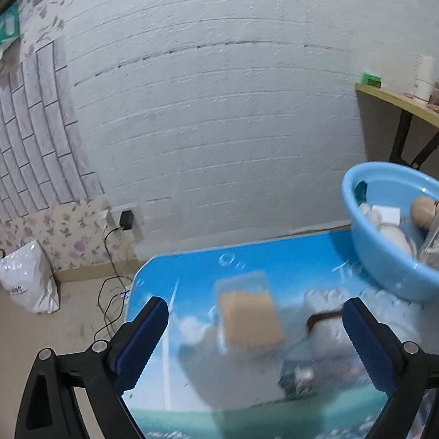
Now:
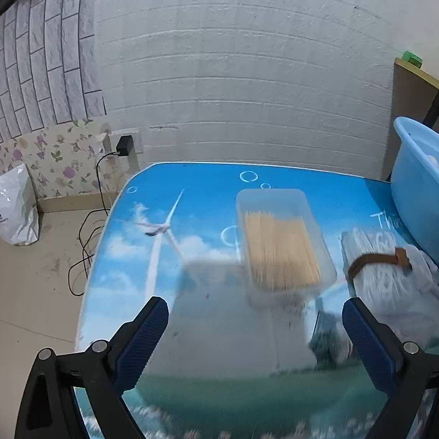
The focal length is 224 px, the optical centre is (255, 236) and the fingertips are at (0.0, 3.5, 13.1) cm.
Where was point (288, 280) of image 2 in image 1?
[257, 342]
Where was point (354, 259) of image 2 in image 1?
[308, 317]
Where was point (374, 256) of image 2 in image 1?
[322, 314]
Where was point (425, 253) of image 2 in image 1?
[386, 292]
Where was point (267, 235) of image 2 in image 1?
[240, 310]
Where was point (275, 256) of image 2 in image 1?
[246, 325]
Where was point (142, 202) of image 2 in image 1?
[149, 292]
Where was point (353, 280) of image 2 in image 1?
[310, 332]
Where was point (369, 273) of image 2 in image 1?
[321, 327]
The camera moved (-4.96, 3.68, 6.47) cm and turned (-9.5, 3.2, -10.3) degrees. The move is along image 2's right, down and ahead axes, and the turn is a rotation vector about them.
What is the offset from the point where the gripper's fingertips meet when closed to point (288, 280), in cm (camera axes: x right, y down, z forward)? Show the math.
Same point in image 1: (257, 342)
Lens distortion: small
Without the rotation = (257, 342) rotated by (9.5, -3.2, 10.3) degrees = (230, 298)
Disparity in x = 230 - 288 = -58 px
Pixels from centre = 230 - 255 = -25 px
Depth = (focal length × move right - pixels from centre × move ahead) / disparity = (224 × (-4.96) - (-25) × 6.47) / (-58) = (-1111.04 - (-161.75)) / (-58) = -949.29 / (-58) = 16.4 cm
Right of the camera = (x - centre x) × depth / focal length = (288 - 255) × 16.4 / 224 = 2.4 cm
Down from the camera = (y - centre y) × depth / focal length = (280 - 236) × 16.4 / 224 = 3.2 cm
From the fingertips = (right, down, depth) - fingertips = (2.4, 3.2, 16.4) - (0.0, 3.5, 13.1) = (2.4, -0.3, 3.3) cm
Would closing now pinch that exact spot? no
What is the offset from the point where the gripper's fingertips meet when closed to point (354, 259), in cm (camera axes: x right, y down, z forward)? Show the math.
Same point in image 1: (308, 317)
Lens distortion: small
Without the rotation = (308, 317) rotated by (9.5, -3.2, 10.3) degrees = (282, 283)
Disparity in x = 282 - 354 = -72 px
Pixels from centre = 282 - 255 = 27 px
Depth = (focal length × move right - pixels from centre × move ahead) / disparity = (224 × (-4.96) - 27 × 6.47) / (-72) = (-1111.04 - 174.69) / (-72) = -1285.73 / (-72) = 17.9 cm
Right of the camera ≈ 8.6 cm
Down from the camera ≈ 1.9 cm
From the fingertips = (right, down, depth) - fingertips = (8.6, 1.9, 17.9) - (0.0, 3.5, 13.1) = (8.6, -1.6, 4.8) cm
Would closing now pinch that exact spot? no
